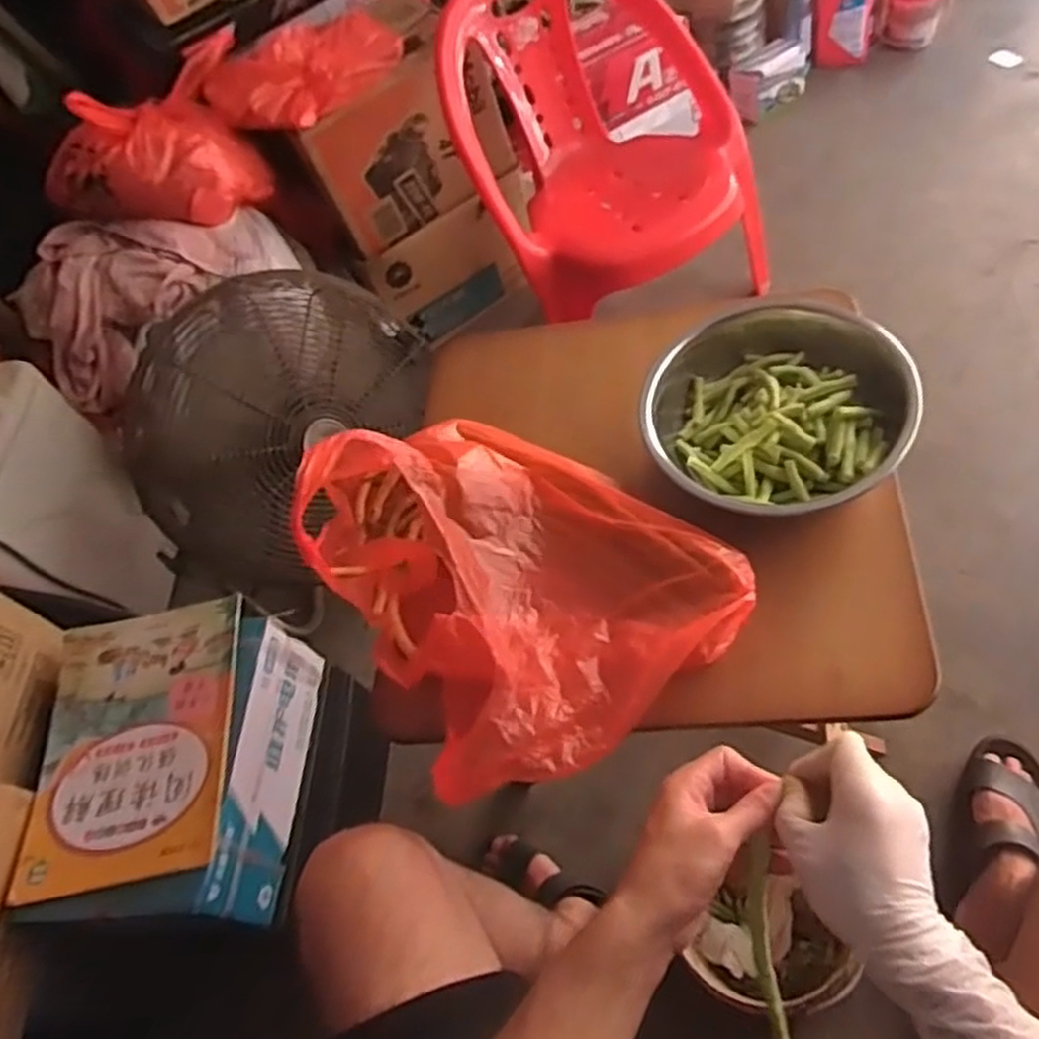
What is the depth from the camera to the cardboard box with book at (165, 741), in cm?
88.5
